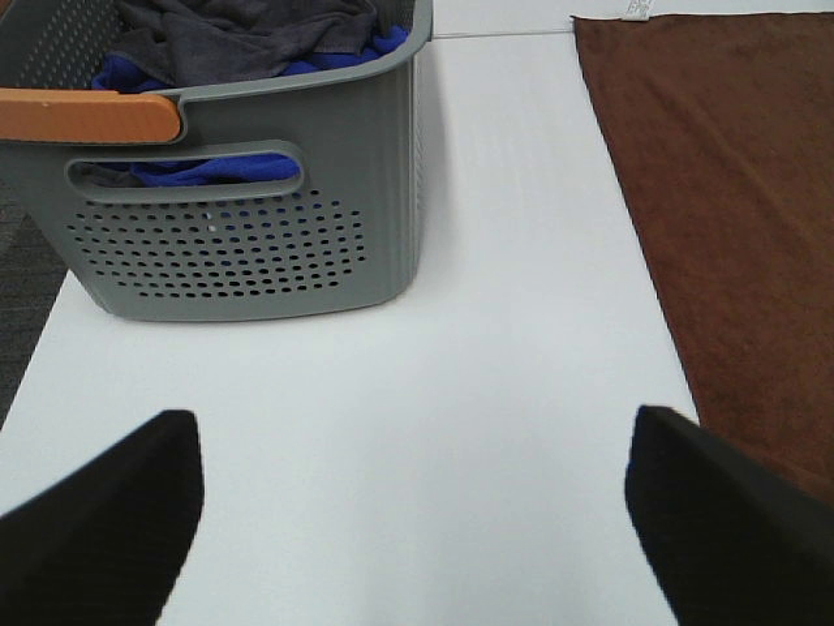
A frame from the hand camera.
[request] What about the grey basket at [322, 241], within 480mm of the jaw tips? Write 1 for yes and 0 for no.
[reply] 1
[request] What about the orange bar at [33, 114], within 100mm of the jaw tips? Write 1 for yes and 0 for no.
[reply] 0
